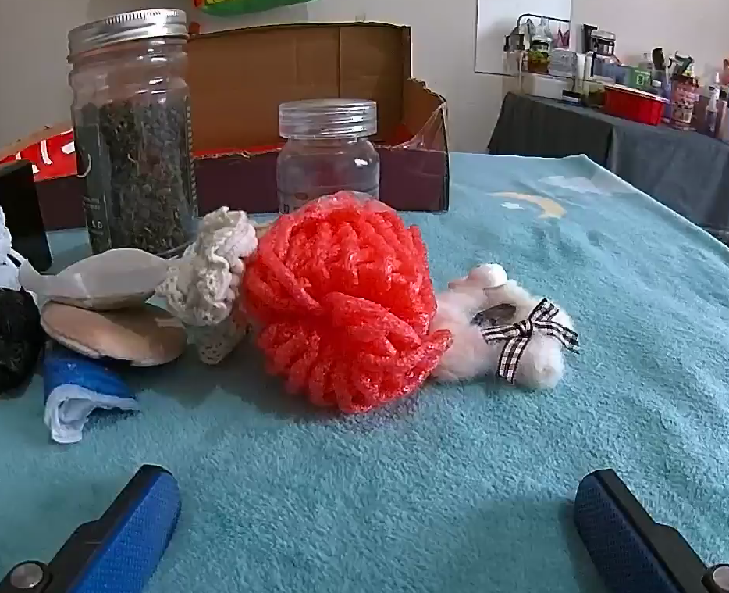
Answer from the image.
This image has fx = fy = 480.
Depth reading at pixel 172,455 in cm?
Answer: 12.0
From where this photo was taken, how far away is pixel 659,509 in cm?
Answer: 9.8
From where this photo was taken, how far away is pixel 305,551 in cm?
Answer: 9.4
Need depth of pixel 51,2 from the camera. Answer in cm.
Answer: 111.9
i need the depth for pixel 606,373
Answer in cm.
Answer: 15.1
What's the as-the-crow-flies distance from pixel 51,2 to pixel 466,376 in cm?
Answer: 176.4
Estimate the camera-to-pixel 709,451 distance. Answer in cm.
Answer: 11.4
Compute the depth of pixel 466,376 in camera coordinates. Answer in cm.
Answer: 14.6
